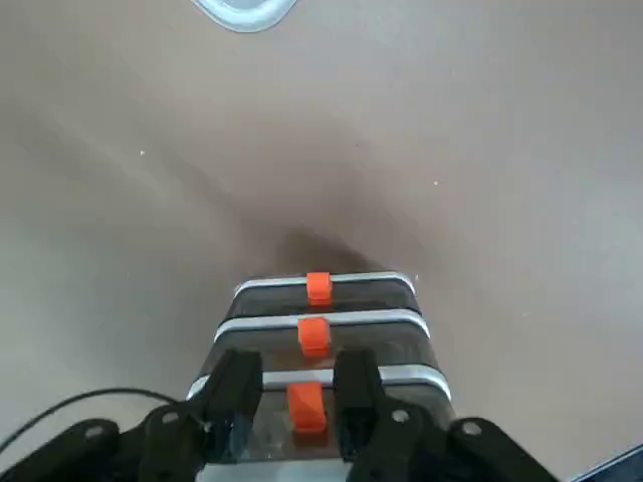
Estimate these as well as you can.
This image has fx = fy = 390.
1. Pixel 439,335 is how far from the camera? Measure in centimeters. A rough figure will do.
30
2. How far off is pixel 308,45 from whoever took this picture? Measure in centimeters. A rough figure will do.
22
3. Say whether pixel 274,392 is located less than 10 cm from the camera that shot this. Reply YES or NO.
NO
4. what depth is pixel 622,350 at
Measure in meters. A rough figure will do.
0.30
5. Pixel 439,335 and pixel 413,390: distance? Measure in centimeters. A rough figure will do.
13
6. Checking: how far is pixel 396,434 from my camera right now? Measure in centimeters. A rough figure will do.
9
